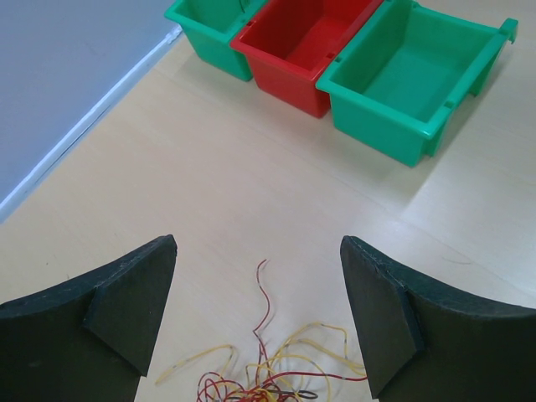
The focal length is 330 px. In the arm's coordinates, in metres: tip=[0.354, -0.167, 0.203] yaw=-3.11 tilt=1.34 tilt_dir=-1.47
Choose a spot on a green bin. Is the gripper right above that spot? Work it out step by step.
Green bin: pixel (397, 83)
Spot straight below the gripper: (317, 303)
Error right in the picture: about 0.112 m
Error up in the picture: about 0.242 m
Picture right, in the arm's axes = (cos(yaw), sin(yaw)) = (cos(-3.11), sin(-3.11)) = (-1.000, -0.032)
Picture up, in the arm's axes = (-sin(yaw), cos(yaw)) = (0.032, -1.000)
Move = error right * picture right + error up * picture up = 0.112 * (-1.000, -0.032) + 0.242 * (0.032, -1.000) = (-0.104, -0.246) m
Target = tip + move = (0.354, -0.167) + (-0.104, -0.246) = (0.250, -0.413) m
Length of the move = sqrt((-0.104)^2 + (-0.246)^2) = 0.267 m
Lined up (within 0.02 m)? 0.267 >= 0.02, so no
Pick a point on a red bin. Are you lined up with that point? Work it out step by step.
Red bin: pixel (293, 38)
Spot straight below the gripper: (317, 303)
Error right in the picture: about -0.004 m
Error up in the picture: about 0.330 m
Picture right, in the arm's axes = (cos(yaw), sin(yaw)) = (cos(-3.11), sin(-3.11)) = (-1.000, -0.032)
Picture up, in the arm's axes = (-sin(yaw), cos(yaw)) = (0.032, -1.000)
Move = error right * picture right + error up * picture up = -0.004 * (-1.000, -0.032) + 0.330 * (0.032, -1.000) = (0.015, -0.330) m
Target = tip + move = (0.354, -0.167) + (0.015, -0.330) = (0.369, -0.497) m
Length of the move = sqrt(0.015^2 + (-0.330)^2) = 0.330 m
Lined up (within 0.02 m)? 0.330 >= 0.02, so no
